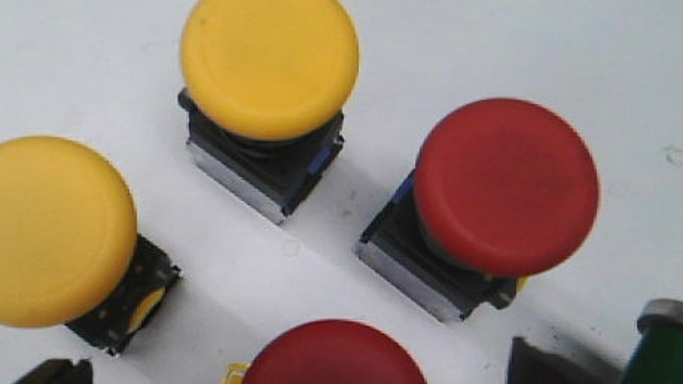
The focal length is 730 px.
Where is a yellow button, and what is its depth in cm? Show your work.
Location: (267, 45)
Edge pixels: (182, 55), (357, 55)
Size in pixels = 357 − 182 = 175 px
True size ≈ 3.7 cm
Depth = focal length × true size ÷ size in pixels = 730 × 3.7 ÷ 175 = 15.4 cm
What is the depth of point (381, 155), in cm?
23.0
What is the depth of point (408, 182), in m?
0.20
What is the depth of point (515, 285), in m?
0.18
